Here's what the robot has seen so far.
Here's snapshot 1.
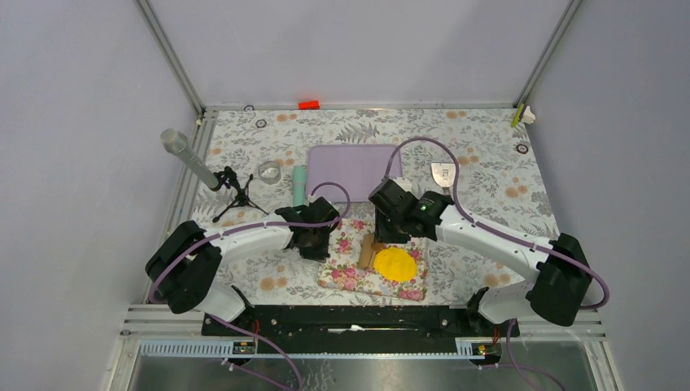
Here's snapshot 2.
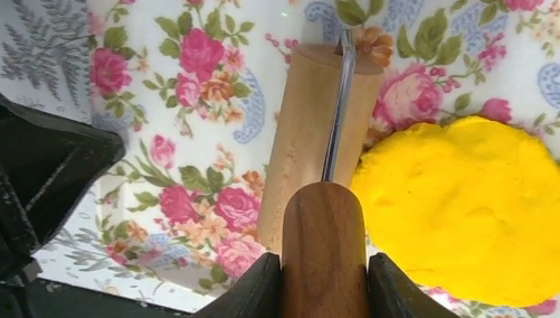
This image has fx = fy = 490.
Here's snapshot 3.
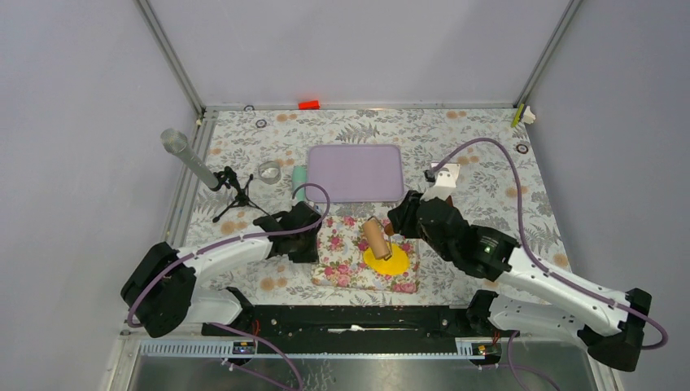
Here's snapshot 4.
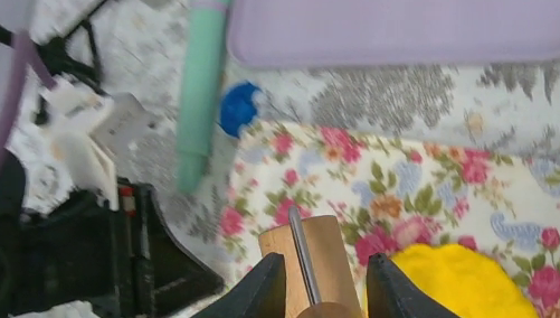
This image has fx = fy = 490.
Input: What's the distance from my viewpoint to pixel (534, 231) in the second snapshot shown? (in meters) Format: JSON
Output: {"value_m": 0.218}
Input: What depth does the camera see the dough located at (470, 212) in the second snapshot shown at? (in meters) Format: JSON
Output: {"value_m": 0.224}
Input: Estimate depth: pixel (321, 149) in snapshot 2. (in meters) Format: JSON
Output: {"value_m": 0.200}
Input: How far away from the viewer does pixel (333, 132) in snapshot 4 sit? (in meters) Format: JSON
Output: {"value_m": 0.397}
